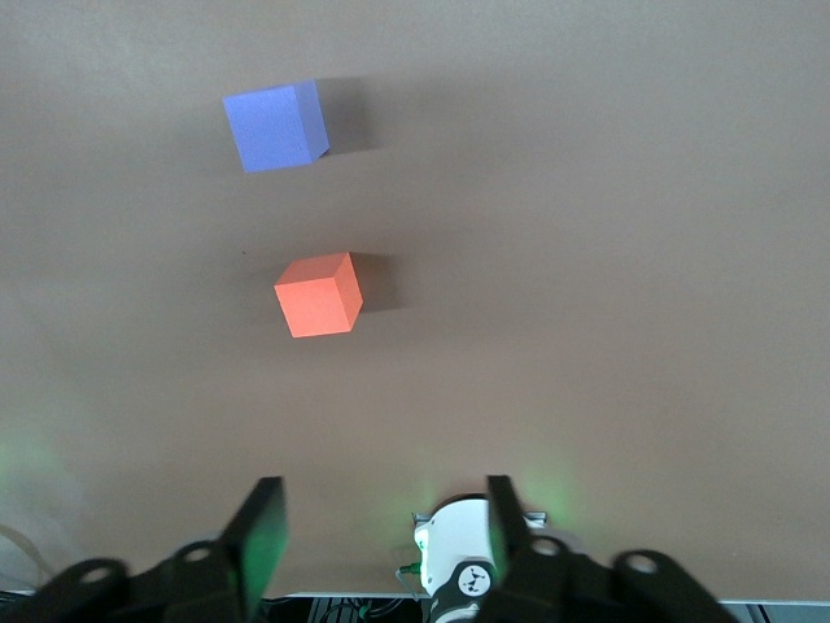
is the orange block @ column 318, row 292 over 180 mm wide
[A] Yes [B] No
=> [B] No
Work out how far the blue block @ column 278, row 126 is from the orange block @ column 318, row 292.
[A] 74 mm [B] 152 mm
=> [B] 152 mm
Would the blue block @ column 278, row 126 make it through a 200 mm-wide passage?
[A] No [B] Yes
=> [B] Yes
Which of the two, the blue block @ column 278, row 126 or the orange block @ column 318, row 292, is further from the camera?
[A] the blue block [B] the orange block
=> [B] the orange block
